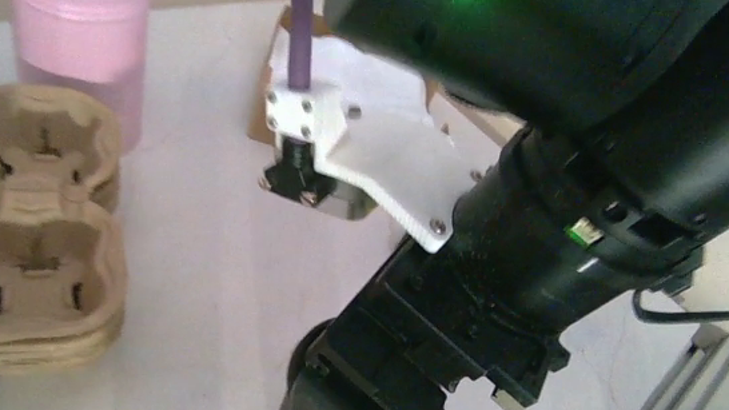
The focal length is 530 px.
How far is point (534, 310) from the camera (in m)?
0.16
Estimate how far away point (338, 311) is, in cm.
45.8
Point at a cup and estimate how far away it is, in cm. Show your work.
Pixel: (79, 39)
Edges: (17, 58), (144, 50)
Size in the image = √((144 - 17)² + (58 - 50)²) = 127 px
Actual size ≈ 9.8 cm
Distance from the camera = focal length × actual size / size in the image = 530 × 9.8 / 127 = 40.9 cm
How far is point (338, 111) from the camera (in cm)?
18.3
